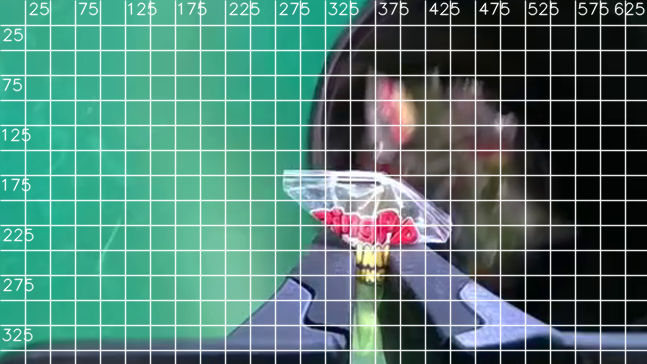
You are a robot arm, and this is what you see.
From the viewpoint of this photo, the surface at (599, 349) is 4 cm away.
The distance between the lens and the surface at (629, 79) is 19 cm.
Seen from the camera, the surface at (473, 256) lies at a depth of 22 cm.
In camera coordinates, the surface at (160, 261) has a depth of 26 cm.
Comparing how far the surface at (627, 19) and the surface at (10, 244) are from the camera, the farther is the surface at (10, 244).
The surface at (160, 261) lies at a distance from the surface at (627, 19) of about 25 cm.
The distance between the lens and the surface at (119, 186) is 27 cm.
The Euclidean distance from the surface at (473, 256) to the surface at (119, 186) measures 20 cm.
